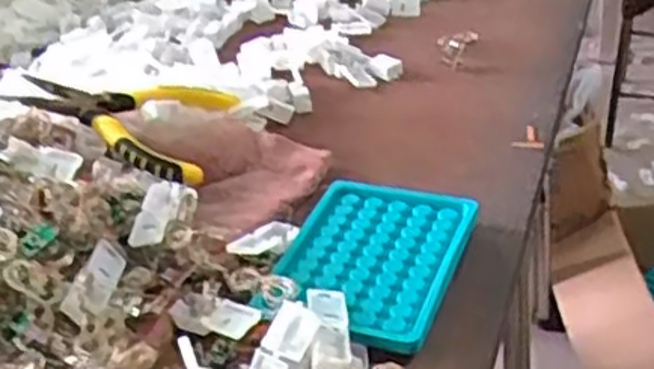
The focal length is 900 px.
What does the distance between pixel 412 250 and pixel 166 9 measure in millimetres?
445

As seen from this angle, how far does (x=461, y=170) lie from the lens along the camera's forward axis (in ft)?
2.034

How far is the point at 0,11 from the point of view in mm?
885

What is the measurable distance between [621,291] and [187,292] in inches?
39.28

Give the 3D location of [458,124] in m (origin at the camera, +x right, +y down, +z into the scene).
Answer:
(0.098, -0.045, 0.667)

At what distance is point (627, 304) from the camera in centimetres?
132.0

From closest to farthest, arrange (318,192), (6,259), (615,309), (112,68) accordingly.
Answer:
1. (6,259)
2. (318,192)
3. (112,68)
4. (615,309)

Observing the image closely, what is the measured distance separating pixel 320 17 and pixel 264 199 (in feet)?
1.036

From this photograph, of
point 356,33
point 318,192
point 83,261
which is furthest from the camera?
point 356,33

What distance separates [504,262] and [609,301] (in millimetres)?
890

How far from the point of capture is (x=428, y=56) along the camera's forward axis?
76.0 centimetres

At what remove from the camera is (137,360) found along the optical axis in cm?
42.6

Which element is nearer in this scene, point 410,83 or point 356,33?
point 410,83

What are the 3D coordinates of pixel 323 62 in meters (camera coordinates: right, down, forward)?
(-0.003, -0.103, 0.759)

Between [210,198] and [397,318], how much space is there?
0.171 meters

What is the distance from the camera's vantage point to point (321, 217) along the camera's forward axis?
0.559 m

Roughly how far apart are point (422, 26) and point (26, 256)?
0.470 m

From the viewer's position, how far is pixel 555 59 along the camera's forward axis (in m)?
0.734

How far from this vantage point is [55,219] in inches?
19.70

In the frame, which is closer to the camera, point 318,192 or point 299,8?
point 318,192

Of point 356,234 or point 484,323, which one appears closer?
point 484,323

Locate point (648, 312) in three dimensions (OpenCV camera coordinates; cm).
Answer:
(45.8, 18.2, 128.3)

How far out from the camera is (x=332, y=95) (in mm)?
722
